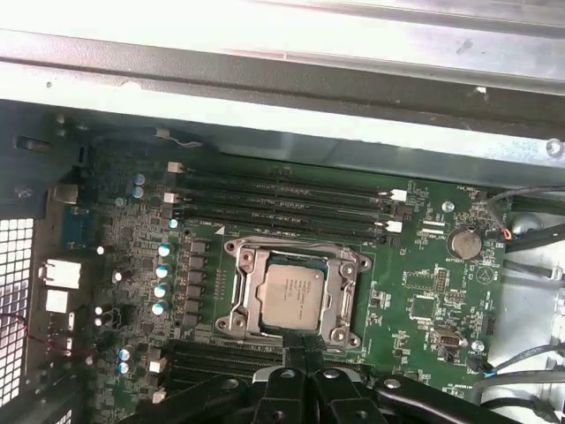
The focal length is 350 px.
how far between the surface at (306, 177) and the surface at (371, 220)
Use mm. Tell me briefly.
~54 millimetres
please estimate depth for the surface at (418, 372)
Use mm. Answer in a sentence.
The camera is 251 millimetres from the surface at (418, 372).
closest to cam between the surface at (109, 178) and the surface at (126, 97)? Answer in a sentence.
The surface at (126, 97) is nearer the lens.
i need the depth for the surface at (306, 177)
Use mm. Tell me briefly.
Estimated at 246 millimetres.
